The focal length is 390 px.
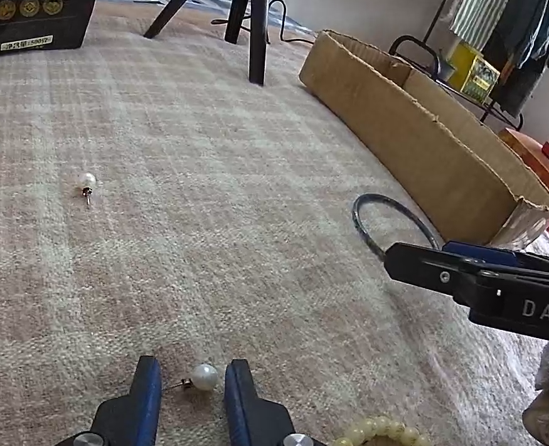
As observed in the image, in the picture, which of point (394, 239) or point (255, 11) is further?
point (255, 11)

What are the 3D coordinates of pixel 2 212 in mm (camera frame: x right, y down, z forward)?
(-110, -8, 131)

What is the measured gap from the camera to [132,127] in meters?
0.212

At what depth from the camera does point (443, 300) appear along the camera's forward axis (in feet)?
0.704

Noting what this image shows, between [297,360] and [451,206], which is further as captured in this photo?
[451,206]

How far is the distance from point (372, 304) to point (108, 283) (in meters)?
0.122

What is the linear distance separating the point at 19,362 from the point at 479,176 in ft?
0.883

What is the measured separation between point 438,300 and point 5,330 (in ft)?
0.706

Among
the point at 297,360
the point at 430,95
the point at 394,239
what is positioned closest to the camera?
the point at 297,360

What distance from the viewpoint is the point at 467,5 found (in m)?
1.652

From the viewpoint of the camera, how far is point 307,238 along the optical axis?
19.7cm

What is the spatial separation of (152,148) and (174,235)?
67 millimetres

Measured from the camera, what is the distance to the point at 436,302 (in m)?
0.209

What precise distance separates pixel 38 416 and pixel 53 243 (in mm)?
69

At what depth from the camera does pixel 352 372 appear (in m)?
0.148

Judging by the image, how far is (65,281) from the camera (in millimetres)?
123

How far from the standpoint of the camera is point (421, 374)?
16.5 cm

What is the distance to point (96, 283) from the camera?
5.04 inches

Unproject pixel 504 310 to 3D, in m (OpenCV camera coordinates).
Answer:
(0.090, 0.029, 0.128)

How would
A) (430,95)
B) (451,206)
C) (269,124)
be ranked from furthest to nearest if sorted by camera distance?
1. (430,95)
2. (269,124)
3. (451,206)

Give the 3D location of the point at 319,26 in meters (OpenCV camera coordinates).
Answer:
(0.288, -1.055, 1.896)

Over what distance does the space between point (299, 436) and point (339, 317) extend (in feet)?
0.313

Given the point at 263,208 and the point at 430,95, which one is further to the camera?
the point at 430,95
